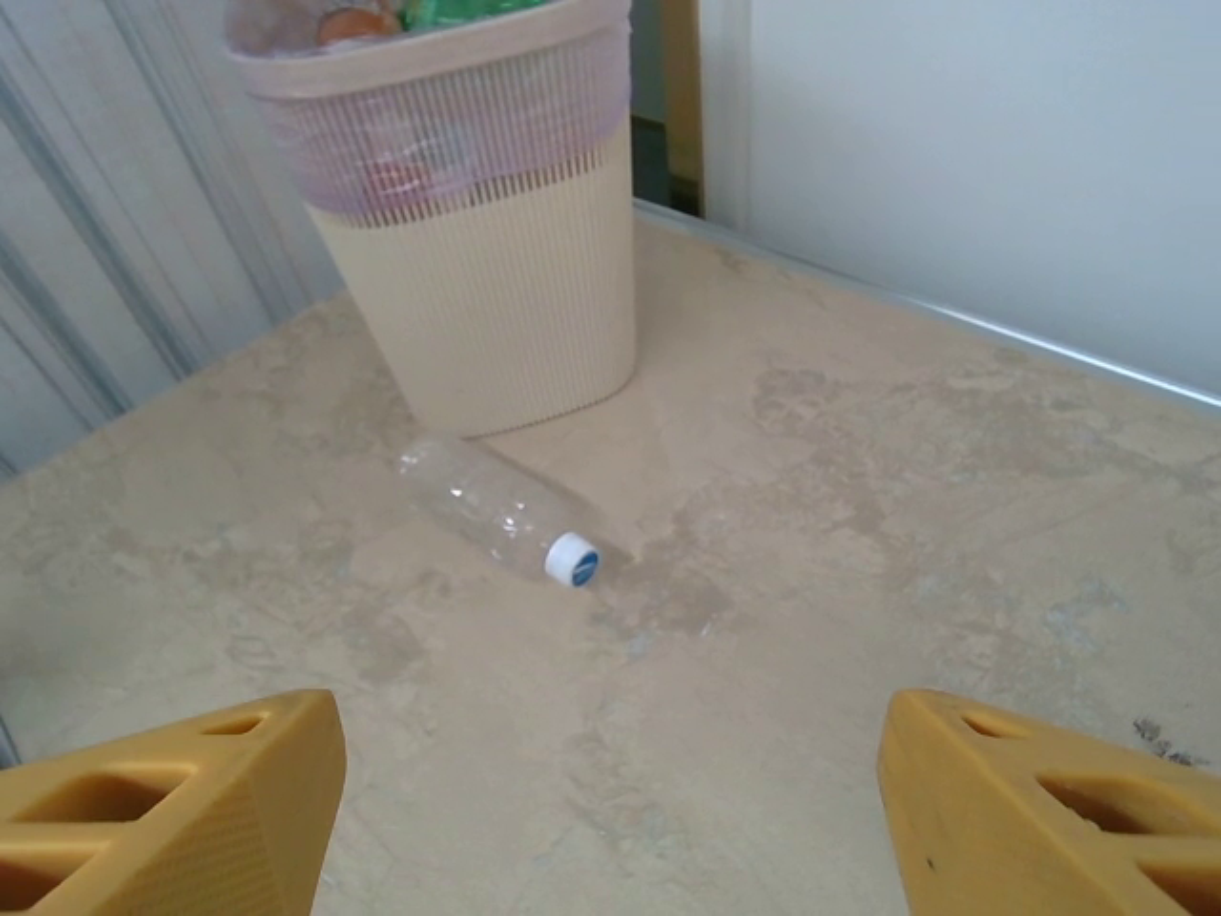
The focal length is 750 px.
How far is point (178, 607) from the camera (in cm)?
53.0
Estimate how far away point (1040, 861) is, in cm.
6.1
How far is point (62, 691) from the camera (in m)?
0.493
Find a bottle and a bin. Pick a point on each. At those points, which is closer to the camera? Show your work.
Bottle: pixel (468, 487), depth ≈ 51.4 cm
Bin: pixel (460, 157), depth ≈ 44.3 cm
Comparison: 44.3 < 51.4
Closer to the camera: bin
